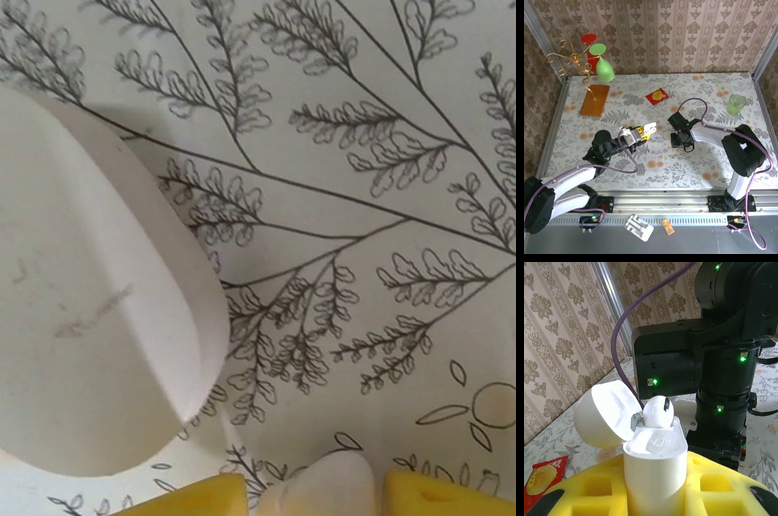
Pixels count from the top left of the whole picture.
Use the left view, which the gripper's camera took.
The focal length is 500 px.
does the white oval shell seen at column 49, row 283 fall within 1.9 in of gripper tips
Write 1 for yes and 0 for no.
0
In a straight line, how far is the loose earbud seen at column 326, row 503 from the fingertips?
about 0.8 cm
